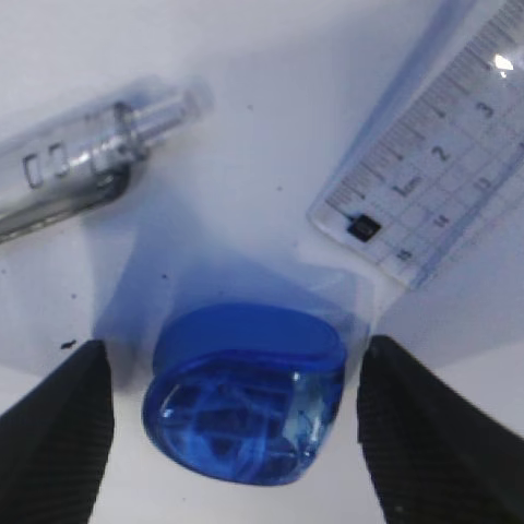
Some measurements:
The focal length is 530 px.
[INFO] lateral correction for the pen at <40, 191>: Left
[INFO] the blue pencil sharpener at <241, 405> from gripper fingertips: 1.7 centimetres
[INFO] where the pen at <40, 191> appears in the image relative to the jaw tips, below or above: Above
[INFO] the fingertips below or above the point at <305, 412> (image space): Above
